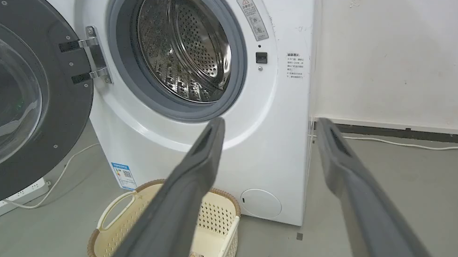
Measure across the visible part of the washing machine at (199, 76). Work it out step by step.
True span: about 55.4 cm
Endpoints: (27, 62), (309, 85)
Span in pixels = sqrt((309 - 27)^2 + (85 - 62)^2) = 283 px
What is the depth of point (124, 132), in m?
0.628
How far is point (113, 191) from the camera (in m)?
0.800
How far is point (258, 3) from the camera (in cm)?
40.3
